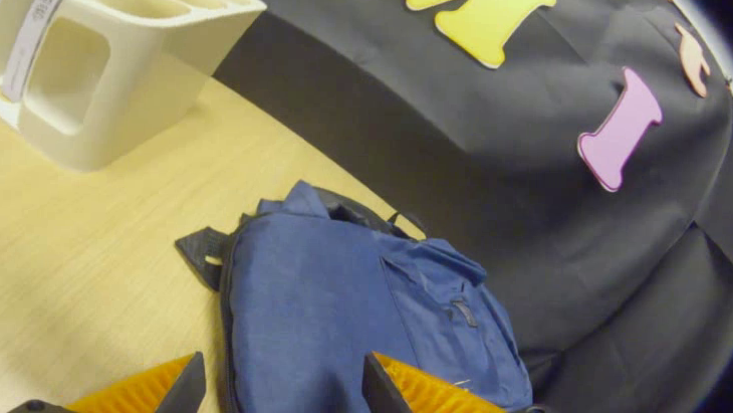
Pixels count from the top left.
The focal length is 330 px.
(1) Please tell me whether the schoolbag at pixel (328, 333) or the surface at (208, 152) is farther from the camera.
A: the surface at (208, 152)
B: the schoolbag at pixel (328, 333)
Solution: A
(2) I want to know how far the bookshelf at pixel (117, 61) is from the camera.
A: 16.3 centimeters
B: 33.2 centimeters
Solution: A
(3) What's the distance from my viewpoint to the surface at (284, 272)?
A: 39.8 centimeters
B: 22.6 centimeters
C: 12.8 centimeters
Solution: B
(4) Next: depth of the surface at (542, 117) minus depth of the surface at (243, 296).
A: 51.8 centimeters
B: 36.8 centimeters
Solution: B
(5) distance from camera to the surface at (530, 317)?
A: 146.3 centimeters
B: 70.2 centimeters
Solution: B
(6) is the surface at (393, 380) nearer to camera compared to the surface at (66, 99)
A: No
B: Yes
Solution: B
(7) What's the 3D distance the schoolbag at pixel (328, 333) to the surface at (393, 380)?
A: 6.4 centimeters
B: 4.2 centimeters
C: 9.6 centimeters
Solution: C
